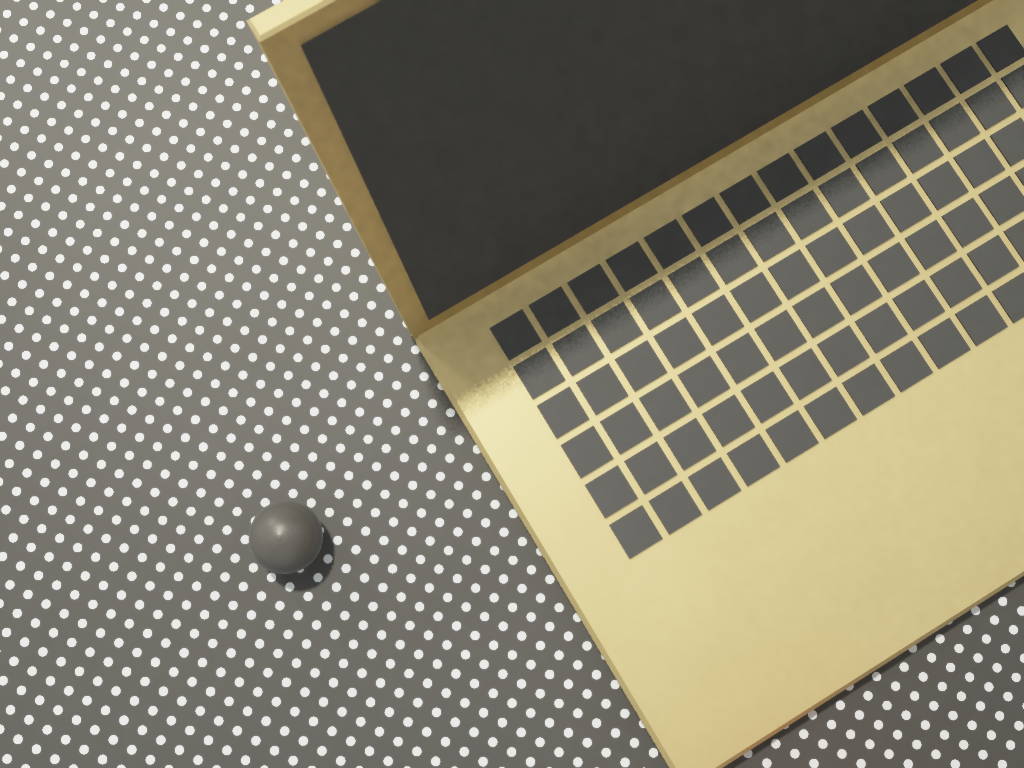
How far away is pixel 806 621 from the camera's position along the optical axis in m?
0.44

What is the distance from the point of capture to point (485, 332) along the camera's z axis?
18.03 inches

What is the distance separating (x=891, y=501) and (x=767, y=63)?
7.20 inches

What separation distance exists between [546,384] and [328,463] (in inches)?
3.84

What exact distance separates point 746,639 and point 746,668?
0.01m

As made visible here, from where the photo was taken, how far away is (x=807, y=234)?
464mm

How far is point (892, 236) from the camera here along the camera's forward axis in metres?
0.47

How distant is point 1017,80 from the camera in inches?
18.70

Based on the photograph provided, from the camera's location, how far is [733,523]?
0.45m

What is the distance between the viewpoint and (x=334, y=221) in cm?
47.6

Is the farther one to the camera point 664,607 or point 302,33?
point 664,607

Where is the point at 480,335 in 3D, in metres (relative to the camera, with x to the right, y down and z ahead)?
(-0.013, -0.020, 0.458)

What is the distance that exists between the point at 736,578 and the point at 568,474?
80 mm

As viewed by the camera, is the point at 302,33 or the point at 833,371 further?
the point at 833,371

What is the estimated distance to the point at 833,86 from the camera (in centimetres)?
46.9

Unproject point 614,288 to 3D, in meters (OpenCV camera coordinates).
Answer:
(0.043, -0.040, 0.460)

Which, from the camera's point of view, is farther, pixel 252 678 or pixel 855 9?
pixel 252 678

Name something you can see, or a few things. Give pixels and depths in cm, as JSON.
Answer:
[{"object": "ball", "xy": [285, 537], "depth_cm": 42.8}]
